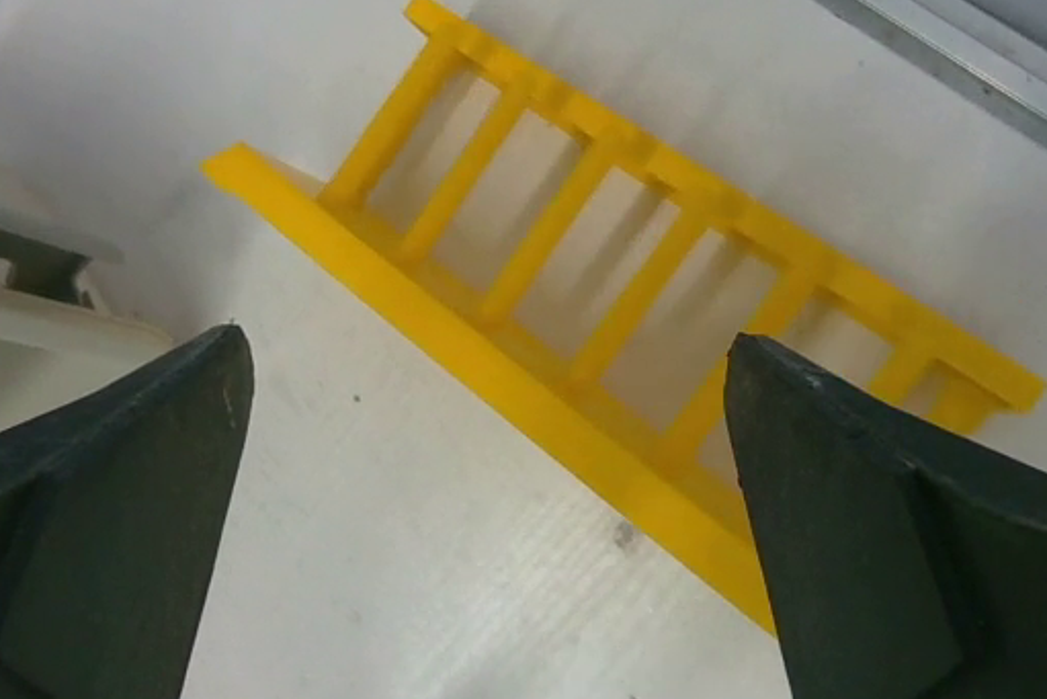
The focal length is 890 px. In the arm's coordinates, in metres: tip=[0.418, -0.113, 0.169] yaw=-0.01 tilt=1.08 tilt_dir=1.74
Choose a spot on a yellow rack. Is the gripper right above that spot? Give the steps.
Yellow rack: pixel (634, 462)
Spot straight below the gripper: (647, 370)
Gap right in the image ≈ 0.008 m
Gap up in the image ≈ -0.025 m
Image right, in the arm's axes = (cos(yaw), sin(yaw)) = (cos(-0.01), sin(-0.01)) = (1.000, -0.010)
Image up, in the arm's axes = (-sin(yaw), cos(yaw)) = (0.010, 1.000)
Move = gap right * image right + gap up * image up = 0.008 * (1.000, -0.010) + (-0.025) * (0.010, 1.000) = (0.008, -0.025) m
Target = tip + move = (0.418, -0.113) + (0.008, -0.025) = (0.426, -0.138) m
Length of the move = sqrt(0.008^2 + (-0.025)^2) = 0.026 m
Lined up (within 0.02 m)? 0.026 >= 0.02, so no
